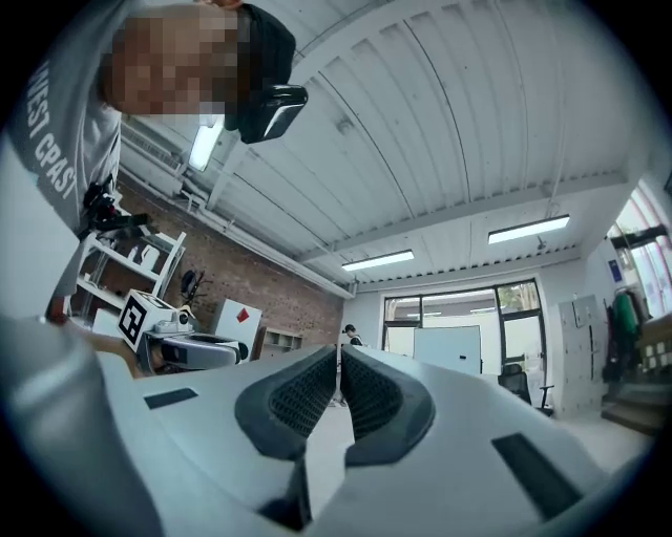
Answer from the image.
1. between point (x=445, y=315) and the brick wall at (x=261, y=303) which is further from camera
Point (x=445, y=315)
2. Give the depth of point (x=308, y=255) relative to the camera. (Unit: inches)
123.3 in
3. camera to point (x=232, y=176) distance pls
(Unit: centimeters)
169.5 cm
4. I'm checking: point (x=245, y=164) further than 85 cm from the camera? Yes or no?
Yes
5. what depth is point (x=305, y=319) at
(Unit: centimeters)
338.5 cm
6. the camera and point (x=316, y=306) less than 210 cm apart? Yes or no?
No
